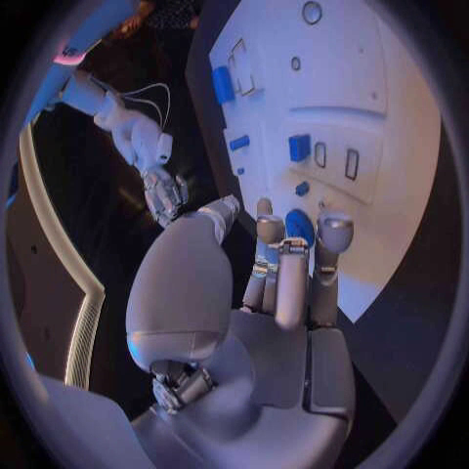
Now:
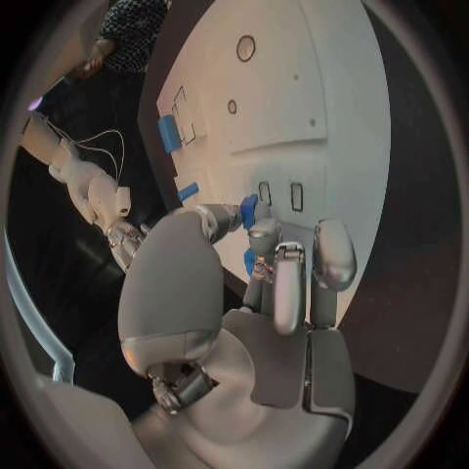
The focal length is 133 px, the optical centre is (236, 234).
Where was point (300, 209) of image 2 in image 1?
[353, 177]
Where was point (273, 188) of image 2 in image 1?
[329, 150]
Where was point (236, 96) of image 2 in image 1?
[301, 54]
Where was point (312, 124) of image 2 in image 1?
[373, 97]
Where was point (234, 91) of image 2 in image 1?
[298, 49]
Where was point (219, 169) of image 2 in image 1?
[275, 124]
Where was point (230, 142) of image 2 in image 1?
[290, 97]
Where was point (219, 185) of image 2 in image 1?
[272, 139]
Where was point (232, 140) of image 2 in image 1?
[292, 96]
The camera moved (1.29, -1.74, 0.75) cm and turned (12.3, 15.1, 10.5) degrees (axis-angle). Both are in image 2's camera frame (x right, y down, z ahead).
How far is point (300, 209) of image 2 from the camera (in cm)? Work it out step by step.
Match in image 1: (353, 177)
Lens distortion: too large to triangulate
Estimated depth ≈ 12.1 cm
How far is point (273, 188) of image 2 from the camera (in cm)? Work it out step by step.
Match in image 1: (329, 150)
Lens distortion: too large to triangulate
Estimated depth ≈ 13.4 cm
